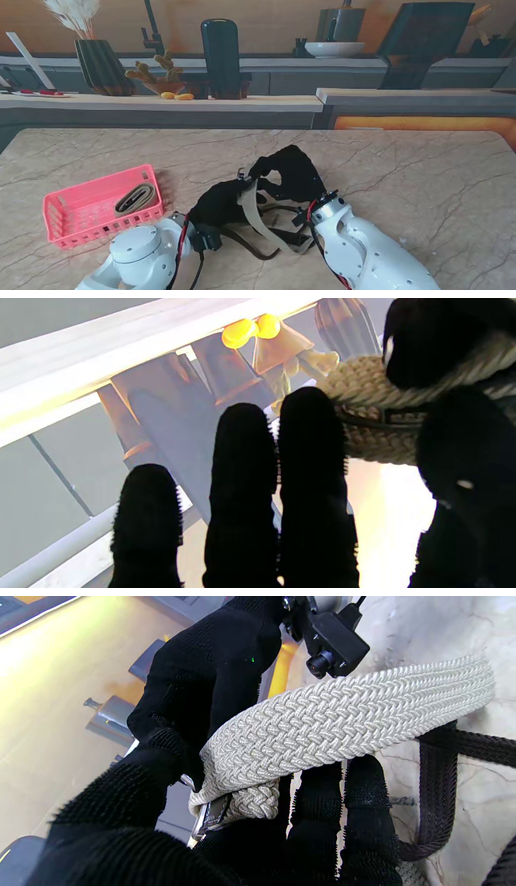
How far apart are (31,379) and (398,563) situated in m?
0.56

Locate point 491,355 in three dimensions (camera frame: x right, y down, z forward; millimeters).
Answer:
(61, -23, 90)

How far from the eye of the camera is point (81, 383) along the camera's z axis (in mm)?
361

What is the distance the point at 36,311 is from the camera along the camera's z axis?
354 millimetres

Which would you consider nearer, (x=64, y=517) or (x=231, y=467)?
(x=231, y=467)

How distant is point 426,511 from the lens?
0.66 m

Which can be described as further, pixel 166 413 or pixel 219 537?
pixel 166 413

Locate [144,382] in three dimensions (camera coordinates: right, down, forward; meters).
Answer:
(-0.111, -0.060, 0.392)

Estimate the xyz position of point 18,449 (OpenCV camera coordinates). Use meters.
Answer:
(-0.193, 0.006, 0.327)

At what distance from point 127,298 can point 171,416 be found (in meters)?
0.12

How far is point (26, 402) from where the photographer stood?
336 millimetres

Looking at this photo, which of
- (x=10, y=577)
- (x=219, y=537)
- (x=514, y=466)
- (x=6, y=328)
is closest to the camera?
(x=514, y=466)

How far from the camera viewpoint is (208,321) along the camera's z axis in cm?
44.6

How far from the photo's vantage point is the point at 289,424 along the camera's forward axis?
0.11 meters

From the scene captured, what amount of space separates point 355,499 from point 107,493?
0.35 m

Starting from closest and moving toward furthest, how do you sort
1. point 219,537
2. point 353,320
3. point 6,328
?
point 219,537 < point 6,328 < point 353,320

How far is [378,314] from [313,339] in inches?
7.22

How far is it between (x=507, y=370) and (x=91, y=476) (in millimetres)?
341

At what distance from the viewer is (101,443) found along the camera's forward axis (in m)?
0.36

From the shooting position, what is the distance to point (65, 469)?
34.2cm

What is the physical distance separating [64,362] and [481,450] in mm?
366

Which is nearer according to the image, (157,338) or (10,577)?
(10,577)

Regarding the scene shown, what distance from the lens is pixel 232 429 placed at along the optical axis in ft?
0.36
